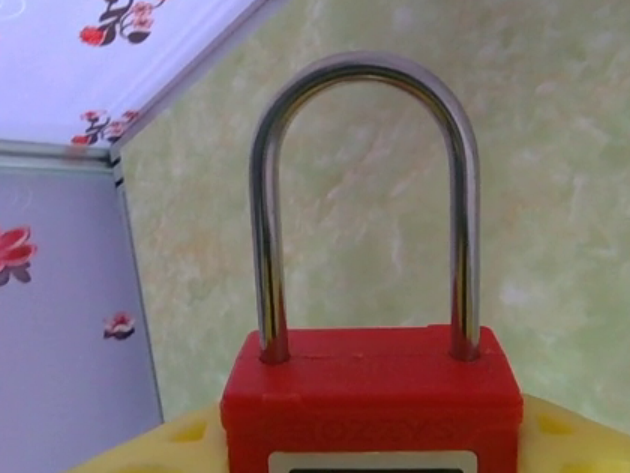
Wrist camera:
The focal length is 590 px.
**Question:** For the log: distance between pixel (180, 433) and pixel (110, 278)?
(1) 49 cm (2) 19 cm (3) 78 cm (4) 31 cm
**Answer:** 3

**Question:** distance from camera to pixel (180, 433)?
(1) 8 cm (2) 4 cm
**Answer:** 1

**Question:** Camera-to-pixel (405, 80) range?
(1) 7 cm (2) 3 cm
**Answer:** 1

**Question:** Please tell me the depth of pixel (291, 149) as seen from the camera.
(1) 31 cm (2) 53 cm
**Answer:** 2

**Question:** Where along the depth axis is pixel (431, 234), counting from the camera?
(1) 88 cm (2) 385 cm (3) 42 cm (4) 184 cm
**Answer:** 3

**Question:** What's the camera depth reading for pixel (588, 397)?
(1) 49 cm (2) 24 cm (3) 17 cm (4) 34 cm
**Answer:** 4

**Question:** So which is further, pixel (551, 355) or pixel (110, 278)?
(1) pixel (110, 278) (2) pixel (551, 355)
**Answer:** 1

